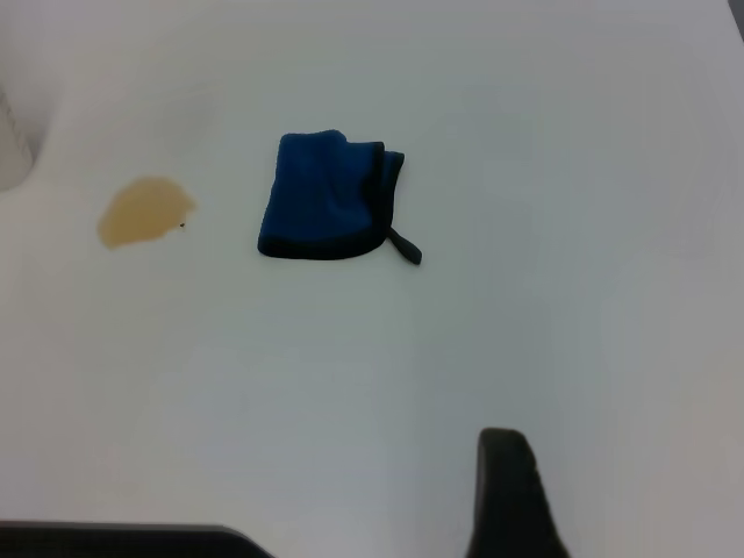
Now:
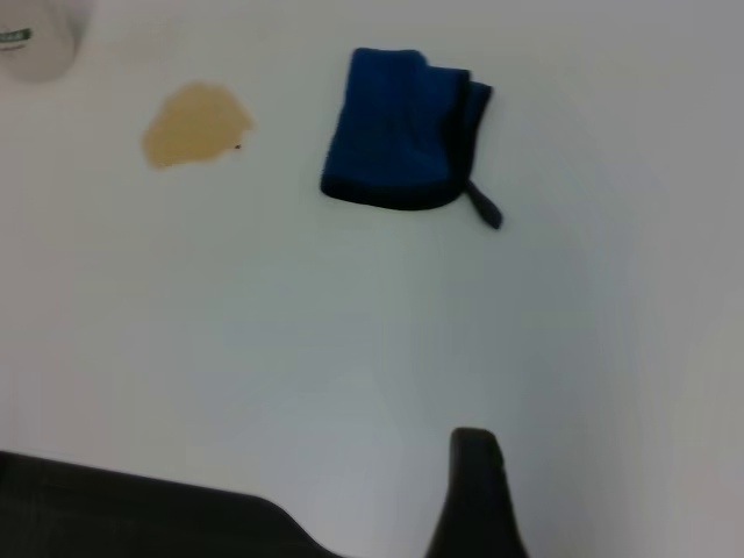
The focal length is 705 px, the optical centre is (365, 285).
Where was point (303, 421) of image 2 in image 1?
[259, 450]
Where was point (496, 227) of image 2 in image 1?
[417, 263]
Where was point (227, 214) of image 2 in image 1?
[176, 280]
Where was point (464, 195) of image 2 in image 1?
[387, 241]
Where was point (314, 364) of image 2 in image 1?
[265, 398]
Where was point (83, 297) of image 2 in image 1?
[45, 366]
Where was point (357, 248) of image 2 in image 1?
[296, 295]
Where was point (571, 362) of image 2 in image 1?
[497, 368]
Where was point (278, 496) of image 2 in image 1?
[239, 522]
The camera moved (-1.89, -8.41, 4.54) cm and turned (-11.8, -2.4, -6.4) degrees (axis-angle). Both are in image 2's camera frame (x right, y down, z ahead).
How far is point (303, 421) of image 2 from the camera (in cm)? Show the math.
Match in image 1: (259, 450)
Lens distortion: small
Without the rotation = (259, 450) rotated by (11.8, 2.4, 6.4) degrees = (282, 291)
Shift in y = 291 - 421 = -130 px
Pixels from centre = 291 - 285 = 6 px
Depth = (focal length * move down - pixels from centre * move ahead) / shift = (705 * (-8.41) - 6 * 4.54) / (-130) = (-5929.05 - 27.24) / (-130) = -5956.29 / (-130) = 45.8 cm
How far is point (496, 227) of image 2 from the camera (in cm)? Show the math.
Match in image 1: (417, 263)
Lens distortion: small
Without the rotation = (417, 263) rotated by (11.8, 2.4, 6.4) degrees = (459, 122)
Shift in y = 122 - 227 = -105 px
Pixels from centre = 122 - 285 = -163 px
Depth = (focal length * move down - pixels from centre * move ahead) / shift = (705 * (-8.41) - (-163) * 4.54) / (-105) = (-5929.05 - (-740.02)) / (-105) = -5189.03 / (-105) = 49.4 cm
